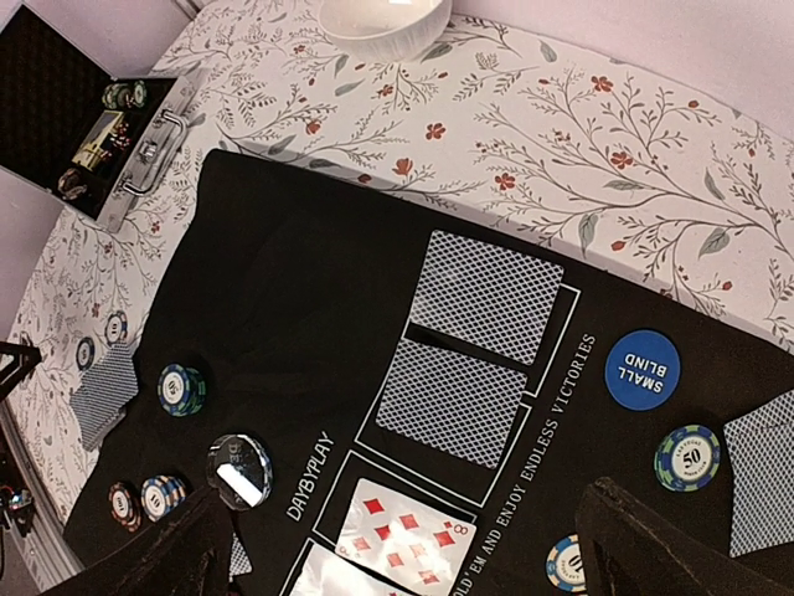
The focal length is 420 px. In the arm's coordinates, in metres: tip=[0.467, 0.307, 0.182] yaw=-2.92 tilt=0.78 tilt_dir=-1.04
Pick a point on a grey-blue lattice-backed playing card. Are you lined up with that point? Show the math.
Grey-blue lattice-backed playing card: pixel (486, 294)
Spot straight below the gripper: (482, 453)
Error right in the picture ≈ 0.010 m
Error up in the picture ≈ 0.097 m
Picture right, in the arm's axes = (cos(yaw), sin(yaw)) = (cos(-2.92), sin(-2.92)) = (-0.976, -0.220)
Picture up, in the arm's axes = (-sin(yaw), cos(yaw)) = (0.220, -0.976)
Move = error right · picture right + error up · picture up = 0.010 · (-0.976, -0.220) + 0.097 · (0.220, -0.976) = (0.012, -0.097) m
New position = tip + move = (0.467, 0.307) + (0.012, -0.097) = (0.479, 0.210) m
Length of the move = √(0.012² + (-0.097)²) = 0.098 m
Lined up (within 0.02 m)? 0.098 ≥ 0.02, so no
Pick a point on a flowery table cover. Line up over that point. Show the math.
Flowery table cover: pixel (541, 139)
Spot straight below the gripper: (482, 453)
Error right in the picture ≈ 0.063 m
Error up in the picture ≈ 0.217 m
Picture right, in the arm's axes = (cos(yaw), sin(yaw)) = (cos(-2.92), sin(-2.92)) = (-0.976, -0.220)
Picture up, in the arm's axes = (-sin(yaw), cos(yaw)) = (0.220, -0.976)
Move = error right · picture right + error up · picture up = 0.063 · (-0.976, -0.220) + 0.217 · (0.220, -0.976) = (-0.014, -0.226) m
New position = tip + move = (0.467, 0.307) + (-0.014, -0.226) = (0.453, 0.081) m
Length of the move = √((-0.014)² + (-0.226)²) = 0.226 m
Lined up before moving (within 0.02 m)? 0.226 ≥ 0.02, so no
